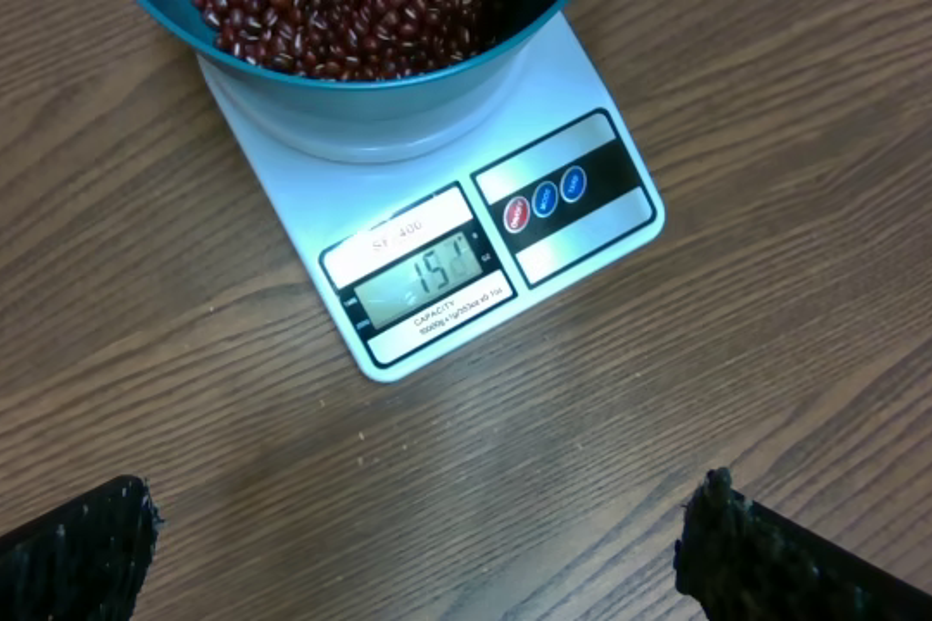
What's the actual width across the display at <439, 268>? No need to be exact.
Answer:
2 centimeters
